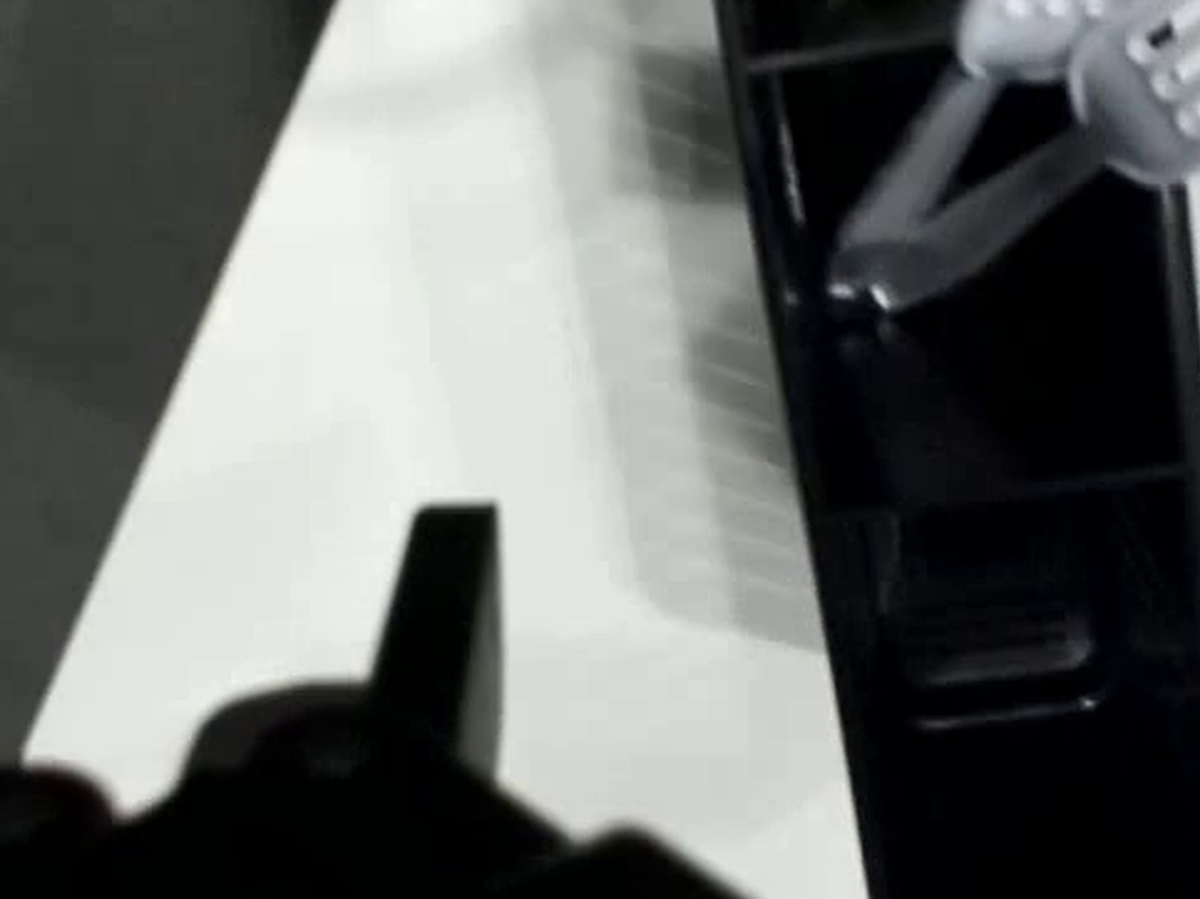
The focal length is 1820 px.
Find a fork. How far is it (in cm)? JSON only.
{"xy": [1186, 85], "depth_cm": 25.7}
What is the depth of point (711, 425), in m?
0.428
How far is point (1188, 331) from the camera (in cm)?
29.4
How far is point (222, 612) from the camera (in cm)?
45.4
